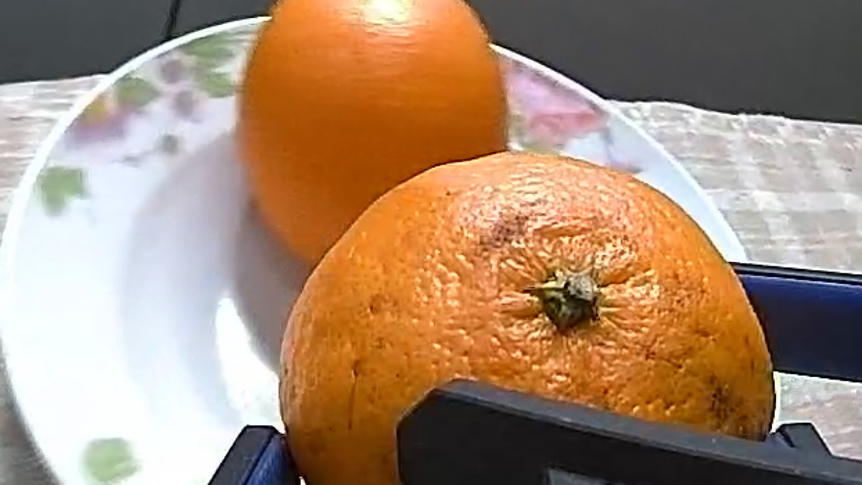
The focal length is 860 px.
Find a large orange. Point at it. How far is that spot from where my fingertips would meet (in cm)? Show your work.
Where the fingertips would meet: at (529, 441), depth ≈ 13.1 cm
Large orange: at (373, 74), depth ≈ 17.1 cm
Forward = object depth − fingertip depth = 17.1 − 13.1 = 4.0 cm
Right of the fingertips ≈ -3.2 cm
Down from the fingertips ≈ -6.4 cm
Total distance = √(forward² + right² + down²) = √(4.0² + (-3.2)² + (-6.4)²) = 8.2 cm
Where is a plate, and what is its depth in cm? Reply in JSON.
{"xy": [148, 293], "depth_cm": 17.4}
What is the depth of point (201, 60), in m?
0.206
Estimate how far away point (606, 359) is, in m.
0.100
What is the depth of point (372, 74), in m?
0.171
